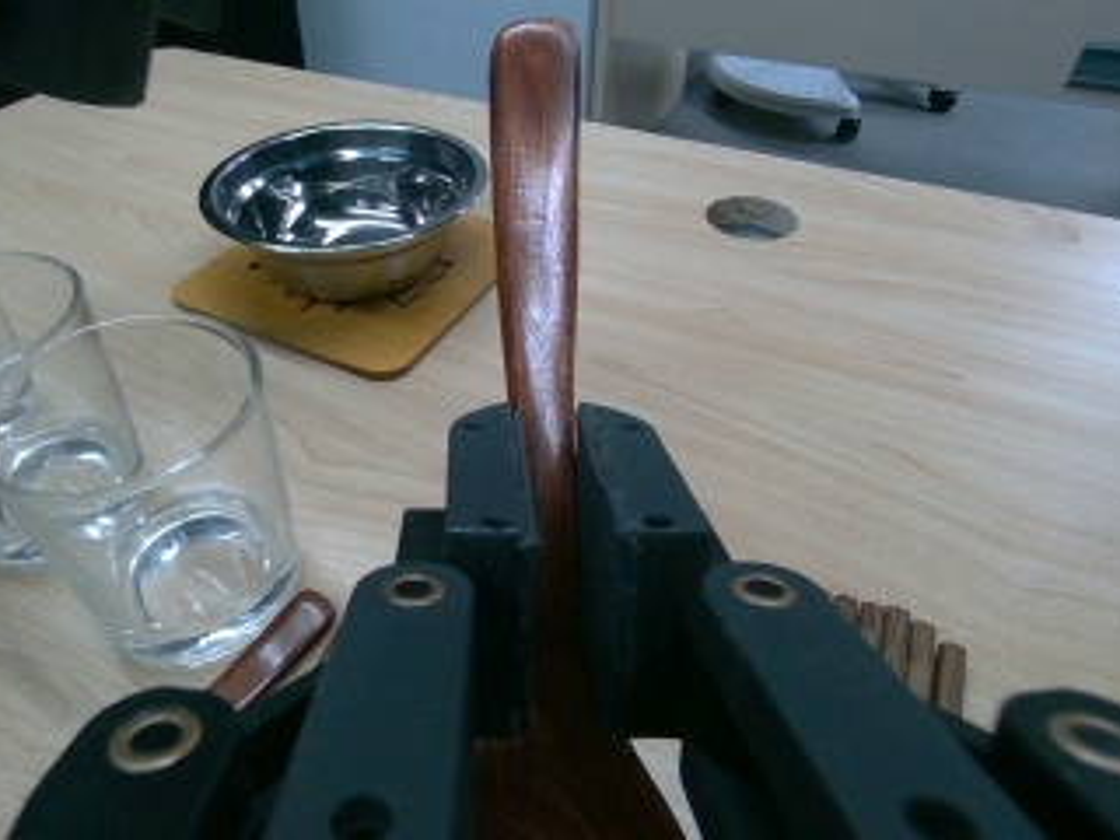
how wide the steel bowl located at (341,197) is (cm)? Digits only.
11.7
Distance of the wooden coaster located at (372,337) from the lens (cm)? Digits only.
34.3
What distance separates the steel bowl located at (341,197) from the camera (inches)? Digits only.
15.4
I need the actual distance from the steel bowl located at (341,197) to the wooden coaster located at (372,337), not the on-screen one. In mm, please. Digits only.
94
